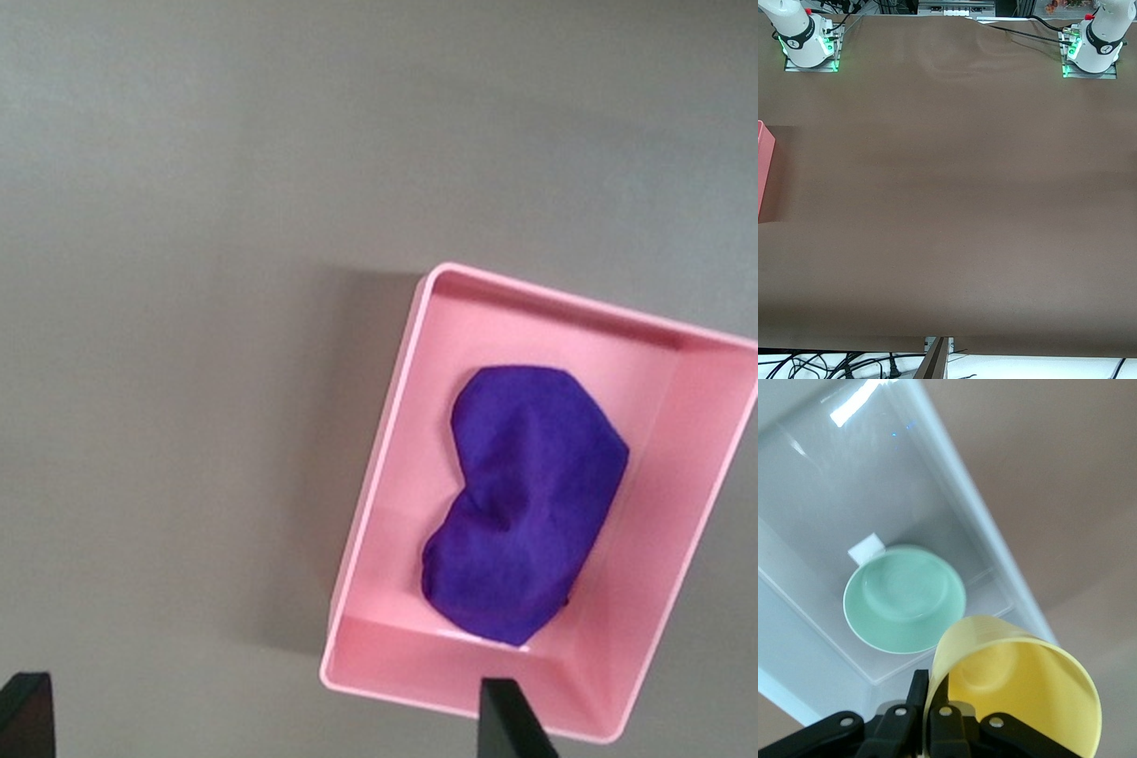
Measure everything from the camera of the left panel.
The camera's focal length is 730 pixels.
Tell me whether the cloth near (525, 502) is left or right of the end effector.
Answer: right
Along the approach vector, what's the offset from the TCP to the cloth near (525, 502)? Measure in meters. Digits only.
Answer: 0.403
